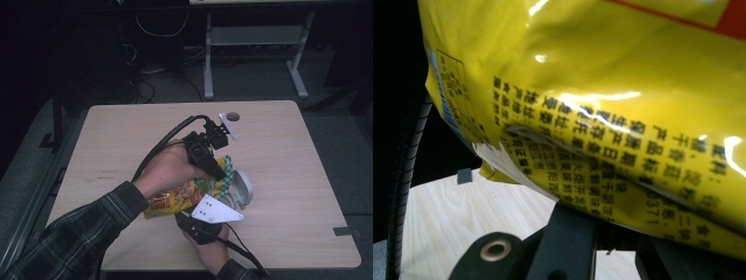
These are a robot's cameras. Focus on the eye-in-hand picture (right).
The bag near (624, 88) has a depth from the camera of 5 centimeters.
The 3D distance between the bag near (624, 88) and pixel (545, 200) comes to 31 centimeters.
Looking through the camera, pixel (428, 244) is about 29 centimeters away.
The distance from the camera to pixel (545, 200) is 35 centimeters.
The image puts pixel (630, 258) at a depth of 24 centimeters.
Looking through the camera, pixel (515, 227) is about 30 centimeters away.
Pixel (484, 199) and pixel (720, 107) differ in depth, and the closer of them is pixel (720, 107).
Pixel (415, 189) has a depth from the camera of 40 centimeters.
